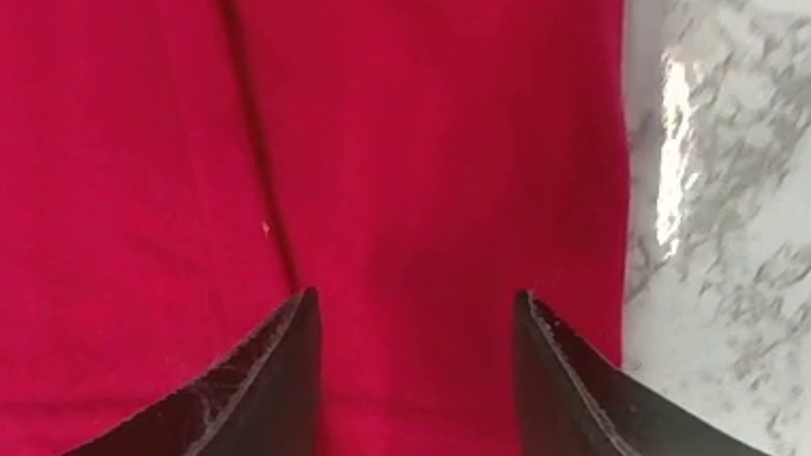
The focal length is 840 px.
Am I, at my fingertips, closer than 2 centimetres to the hem at <409, 435>?
no

